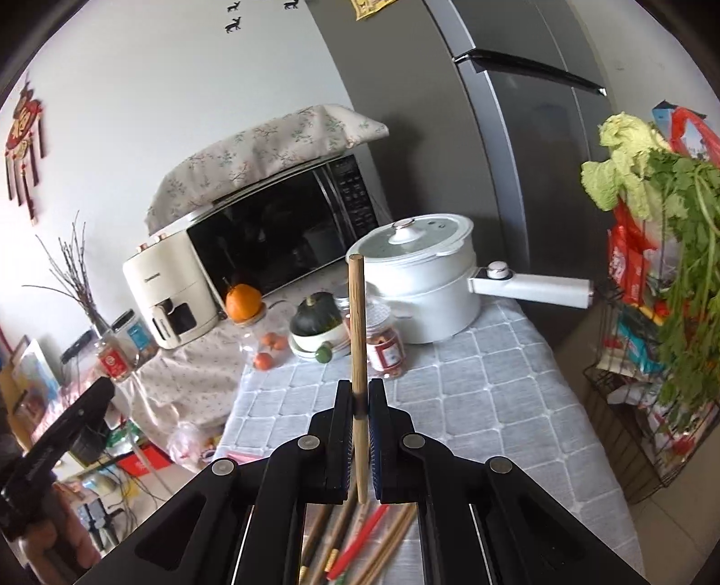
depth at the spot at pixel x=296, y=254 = 0.661 meters
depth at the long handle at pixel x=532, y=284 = 0.362 meters
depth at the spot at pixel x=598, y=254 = 0.669 meters
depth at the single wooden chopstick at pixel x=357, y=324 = 0.106 meters
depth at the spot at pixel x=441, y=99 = 0.494 meters
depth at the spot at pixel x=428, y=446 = 0.070 meters
